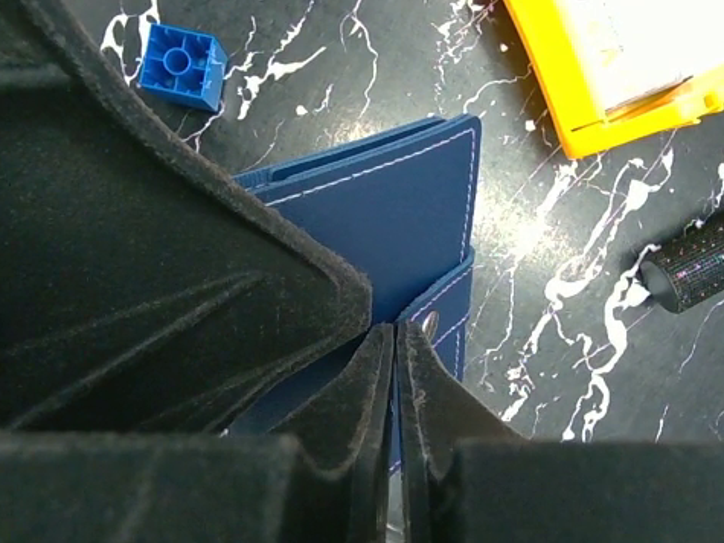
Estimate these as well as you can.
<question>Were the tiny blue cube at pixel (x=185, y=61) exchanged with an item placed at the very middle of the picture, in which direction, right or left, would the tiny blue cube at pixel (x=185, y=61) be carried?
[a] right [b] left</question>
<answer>a</answer>
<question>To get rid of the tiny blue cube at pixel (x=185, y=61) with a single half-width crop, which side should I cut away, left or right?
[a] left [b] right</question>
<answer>a</answer>
